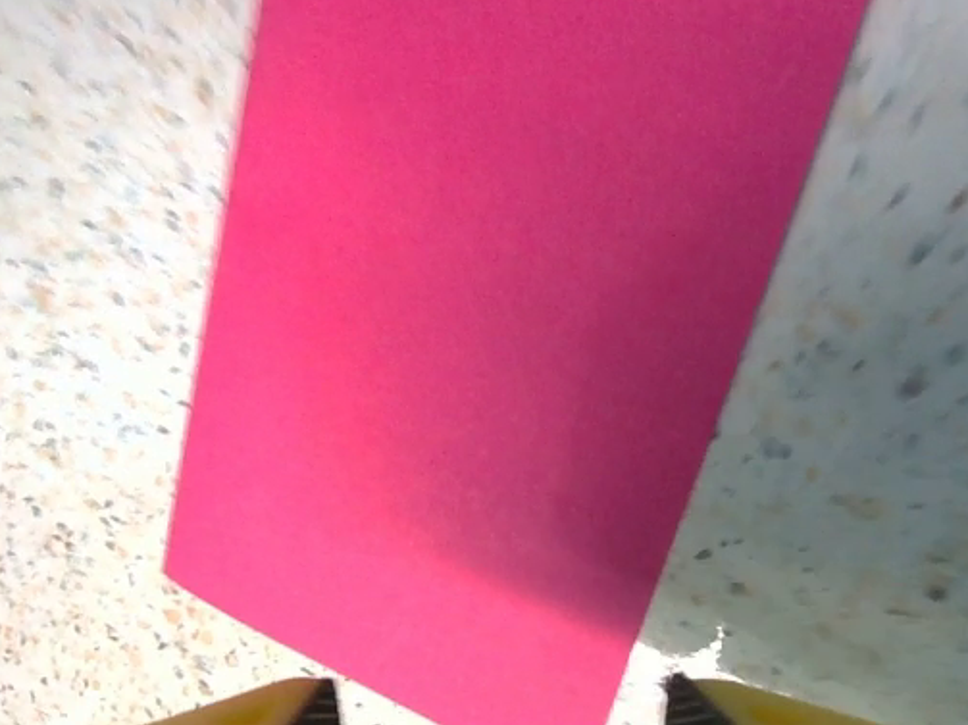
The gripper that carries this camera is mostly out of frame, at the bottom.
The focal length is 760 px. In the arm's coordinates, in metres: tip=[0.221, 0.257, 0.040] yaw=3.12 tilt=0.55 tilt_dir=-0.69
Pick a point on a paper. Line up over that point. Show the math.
Paper: at (514, 189)
Going straight down, the gripper lands at: (589, 627)
Error right in the picture ≈ -0.011 m
Error up in the picture ≈ 0.069 m
Picture right, in the arm's axes = (cos(yaw), sin(yaw)) = (cos(3.12), sin(3.12)) = (-1.000, 0.022)
Picture up, in the arm's axes = (-sin(yaw), cos(yaw)) = (-0.022, -1.000)
Move = error right · picture right + error up · picture up = -0.011 · (-1.000, 0.022) + 0.069 · (-0.022, -1.000) = (0.009, -0.069) m
Target = tip + move = (0.221, 0.257) + (0.009, -0.069) = (0.230, 0.188) m
Length of the move = √(0.009² + (-0.069)²) = 0.070 m
Lined up to begin with (within 0.02 m)? 0.070 ≥ 0.02, so no
